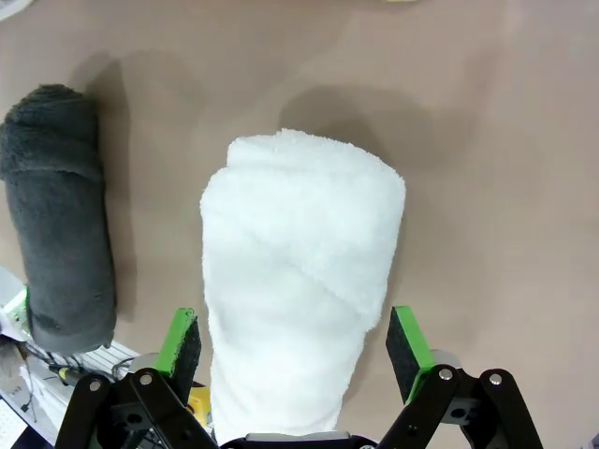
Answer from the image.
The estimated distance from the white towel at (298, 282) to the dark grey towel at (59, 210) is 6.3 inches.
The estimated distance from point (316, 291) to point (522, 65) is 5.8 inches.
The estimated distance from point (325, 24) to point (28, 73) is 10.5 inches.
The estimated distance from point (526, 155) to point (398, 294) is 4.2 inches.
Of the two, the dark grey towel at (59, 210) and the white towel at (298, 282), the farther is the dark grey towel.
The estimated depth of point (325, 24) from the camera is 5.8 inches.
